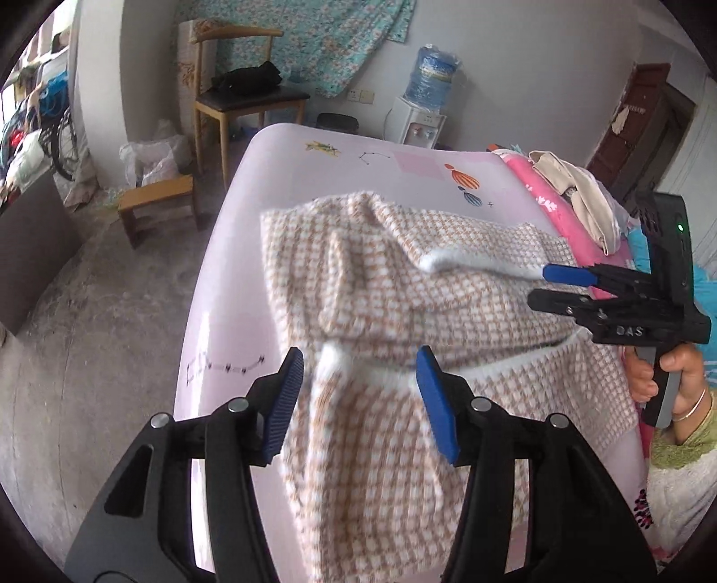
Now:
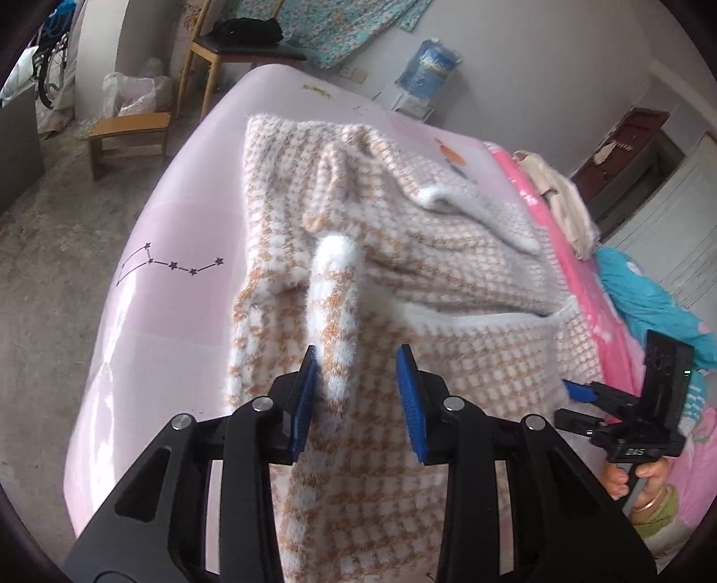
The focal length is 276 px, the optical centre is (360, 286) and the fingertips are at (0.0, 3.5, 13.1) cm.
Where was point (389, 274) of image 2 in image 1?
[396, 349]
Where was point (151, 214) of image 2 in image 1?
[200, 328]
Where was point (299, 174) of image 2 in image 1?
[312, 269]
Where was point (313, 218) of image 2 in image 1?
[326, 320]
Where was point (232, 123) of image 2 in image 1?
[248, 219]
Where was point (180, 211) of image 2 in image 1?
[222, 329]
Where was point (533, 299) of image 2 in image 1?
[542, 334]
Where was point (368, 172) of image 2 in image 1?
[372, 251]
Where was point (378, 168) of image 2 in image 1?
[382, 243]
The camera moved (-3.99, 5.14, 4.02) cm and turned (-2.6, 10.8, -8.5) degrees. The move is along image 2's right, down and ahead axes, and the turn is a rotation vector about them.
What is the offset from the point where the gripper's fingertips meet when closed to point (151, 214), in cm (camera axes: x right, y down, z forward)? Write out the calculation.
Same point in image 1: (200, 328)
Lens distortion: too large to triangulate
Depth ≈ 15.4 cm
Right of the camera ≈ -15.4 cm
Down from the camera ≈ -5.3 cm
Offset = (right, down, depth) - fingertips = (-15.4, -5.3, 15.4) - (0.0, 3.5, 13.1) = (-15.4, -8.8, 2.3) cm
If I closed now, would that point be between the fingertips? no
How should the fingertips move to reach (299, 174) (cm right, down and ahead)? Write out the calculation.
Same point in image 1: (312, 269)
Lens distortion: too large to triangulate
Depth ≈ 20.2 cm
Right of the camera ≈ -4.9 cm
Down from the camera ≈ -8.8 cm
Offset = (right, down, depth) - fingertips = (-4.9, -8.8, 20.2) - (0.0, 3.5, 13.1) = (-4.9, -12.3, 7.1) cm
If I closed now, would that point be between the fingertips? no
